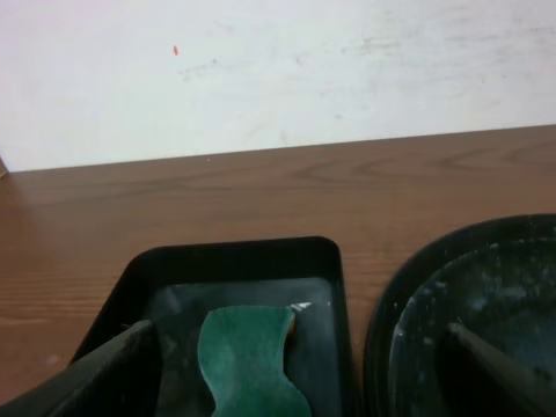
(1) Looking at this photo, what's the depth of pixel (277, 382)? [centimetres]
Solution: 24.1 centimetres.
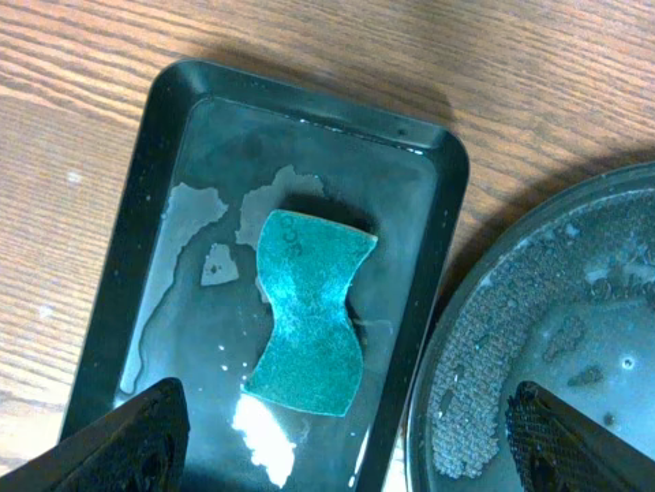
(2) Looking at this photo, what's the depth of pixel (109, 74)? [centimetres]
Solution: 29.8 centimetres.
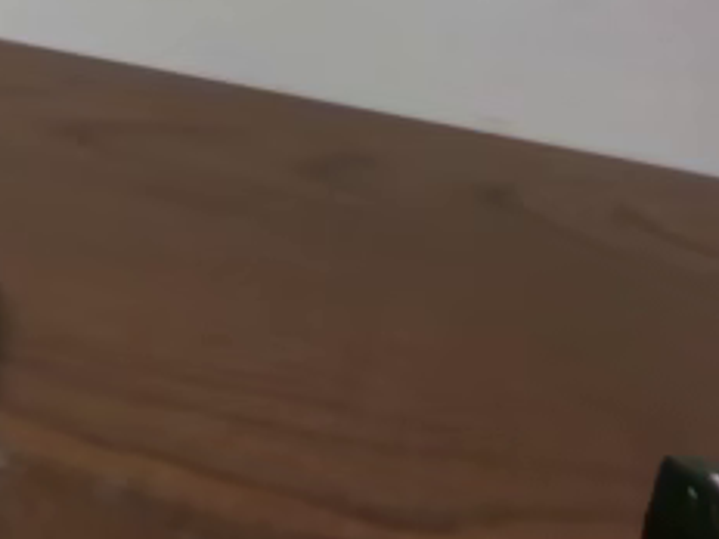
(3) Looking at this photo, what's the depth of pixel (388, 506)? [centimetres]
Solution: 35.7 centimetres.
